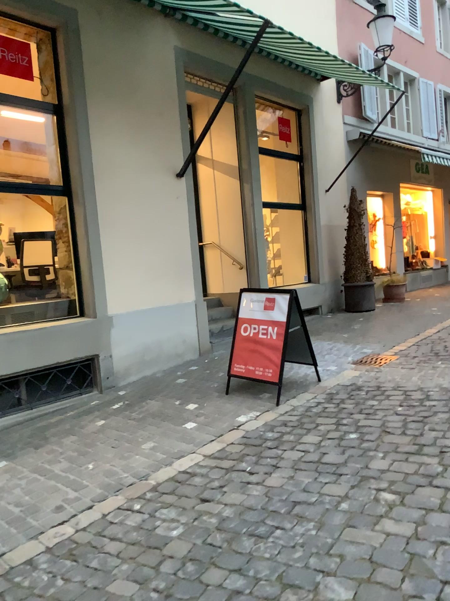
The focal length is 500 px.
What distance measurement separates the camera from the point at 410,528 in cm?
228

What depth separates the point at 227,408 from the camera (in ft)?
14.6

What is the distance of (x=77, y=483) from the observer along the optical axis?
3.29 metres

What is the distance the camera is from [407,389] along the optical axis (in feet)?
14.1

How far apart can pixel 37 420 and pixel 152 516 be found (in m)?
2.15

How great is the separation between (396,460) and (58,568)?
6.42ft

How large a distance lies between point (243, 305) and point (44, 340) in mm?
1965

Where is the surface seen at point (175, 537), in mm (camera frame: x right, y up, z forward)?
(-245, -1236, 2520)

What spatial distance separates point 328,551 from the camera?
2.20 m

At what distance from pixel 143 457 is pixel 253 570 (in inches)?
63.2

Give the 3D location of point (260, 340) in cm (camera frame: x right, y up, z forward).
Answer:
(34, -44, 469)

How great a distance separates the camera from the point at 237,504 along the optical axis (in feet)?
9.04

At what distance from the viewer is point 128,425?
167 inches

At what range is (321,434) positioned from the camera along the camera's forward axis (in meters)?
3.60

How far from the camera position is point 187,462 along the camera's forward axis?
3436mm

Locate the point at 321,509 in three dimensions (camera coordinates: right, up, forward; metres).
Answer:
(0.50, -1.11, 2.57)
